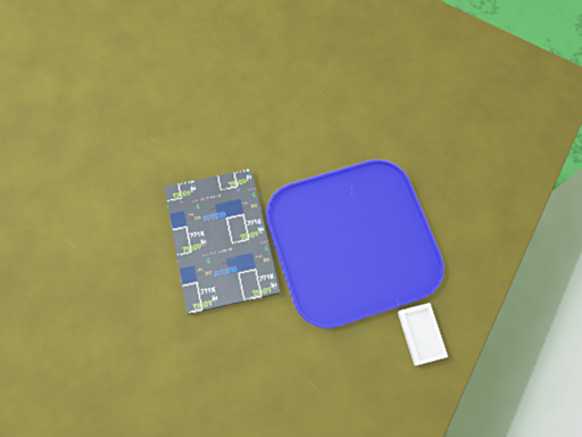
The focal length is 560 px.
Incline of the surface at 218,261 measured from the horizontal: 0°
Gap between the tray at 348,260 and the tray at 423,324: 8 millimetres
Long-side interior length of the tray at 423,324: 65 millimetres
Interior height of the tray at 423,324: 8 millimetres
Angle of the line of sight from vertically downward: 19°
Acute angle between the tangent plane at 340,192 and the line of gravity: 90°
